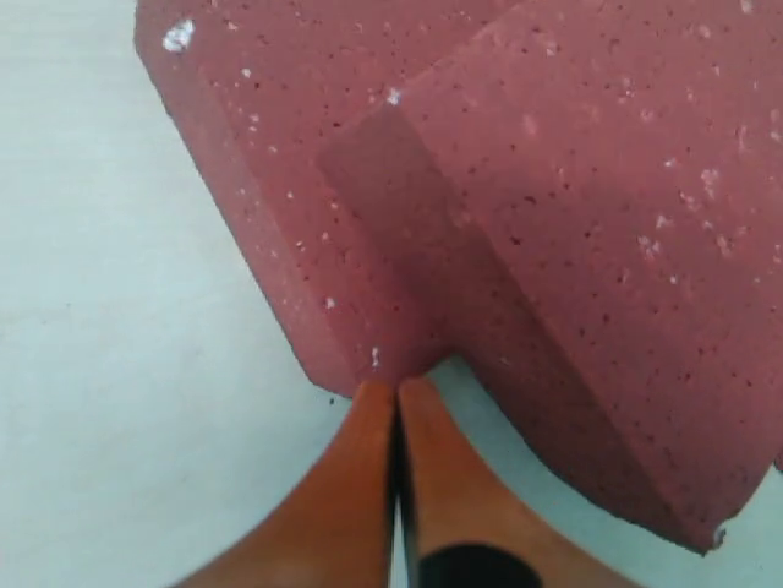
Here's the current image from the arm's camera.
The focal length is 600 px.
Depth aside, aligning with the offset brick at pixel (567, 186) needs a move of 34mm to the right and 44mm up.
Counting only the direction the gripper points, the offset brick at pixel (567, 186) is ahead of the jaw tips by 17mm.
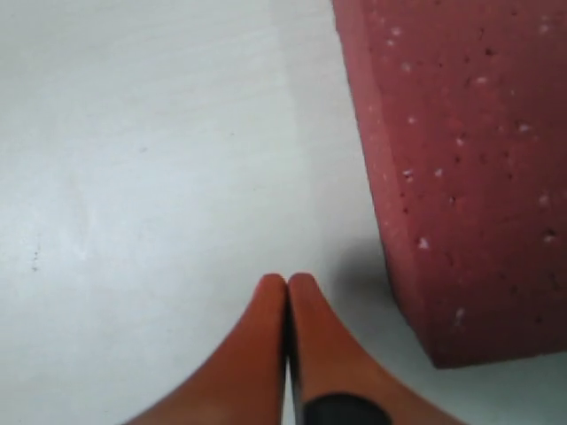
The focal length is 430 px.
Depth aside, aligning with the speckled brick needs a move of 40mm to the right and 60mm up.
